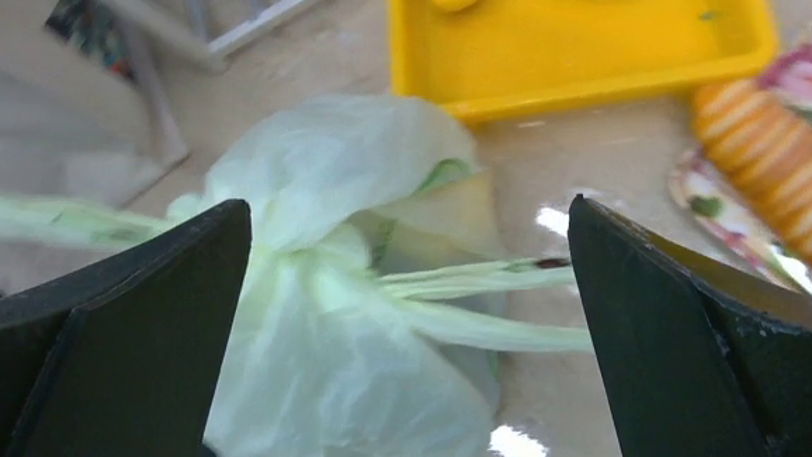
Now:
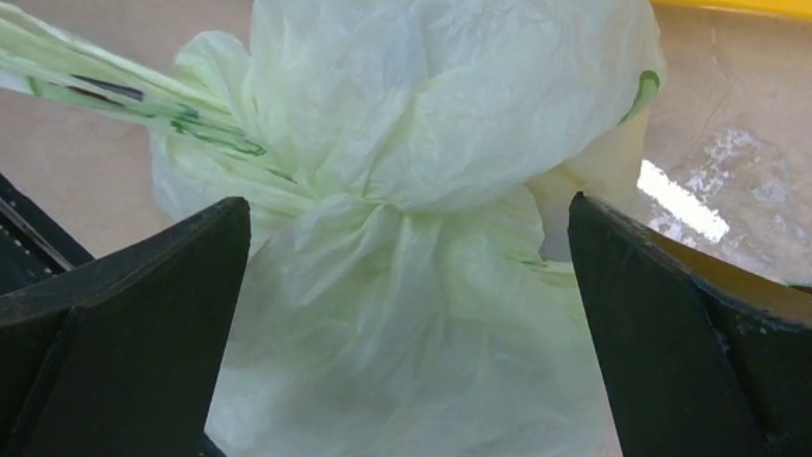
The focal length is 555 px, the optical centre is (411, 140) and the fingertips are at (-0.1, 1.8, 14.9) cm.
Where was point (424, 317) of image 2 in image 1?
[301, 318]
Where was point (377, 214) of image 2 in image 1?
[262, 258]
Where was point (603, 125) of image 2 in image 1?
[391, 192]
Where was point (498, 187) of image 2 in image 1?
[323, 230]
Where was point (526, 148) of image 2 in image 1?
[332, 206]
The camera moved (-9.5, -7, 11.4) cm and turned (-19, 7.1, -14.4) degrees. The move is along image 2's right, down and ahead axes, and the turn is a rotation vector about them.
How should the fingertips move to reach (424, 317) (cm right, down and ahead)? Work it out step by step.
Match in image 1: (301, 318)
Lens distortion: small
Corrected for the turn = (301, 318) rotated by (19, -7.1, 14.4) degrees = (215, 92)
Shift in y = 92 - 317 = -225 px
Pixels from centre = 92 - 140 = -48 px
Depth = (focal length × move down - pixels from centre × move ahead) / shift = (555 × (-7) - (-48) × 11.4) / (-225) = (-3885 - (-547.2)) / (-225) = -3337.8 / (-225) = 14.8 cm
Right of the camera = (x - centre x) × depth / focal length = (424 - 411) × 14.8 / 555 = 0.3 cm
Down from the camera = (y - centre y) × depth / focal length = (317 - 140) × 14.8 / 555 = 4.7 cm
From the fingertips = (right, down, depth) - fingertips = (0.3, 4.7, 14.8) - (-0.1, 1.8, 14.9) = (0.4, 2.9, -0.1) cm
If I closed now, would that point be between the fingertips? maybe
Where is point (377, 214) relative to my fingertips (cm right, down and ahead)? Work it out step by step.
Match in image 1: (262, 258)
Lens distortion: small
Corrected for the turn = (262, 258) rotated by (19, -7.1, 14.4) degrees = (184, 23)
Shift in x = 184 - 377 = -193 px
Pixels from centre = 184 - 411 = -227 px
Depth = (focal length × move right - pixels from centre × move ahead) / shift = (555 × (-9.5) - (-227) × 11.4) / (-193) = (-5272.5 - (-2587.8)) / (-193) = -2684.7 / (-193) = 13.9 cm
Right of the camera = (x - centre x) × depth / focal length = (377 - 411) × 13.9 / 555 = -0.9 cm
Down from the camera = (y - centre y) × depth / focal length = (214 - 140) × 13.9 / 555 = 1.9 cm
From the fingertips = (right, down, depth) - fingertips = (-0.9, 1.9, 13.9) - (-0.1, 1.8, 14.9) = (-0.8, 0.1, -1.0) cm
If I closed now, would that point be between the fingertips? yes
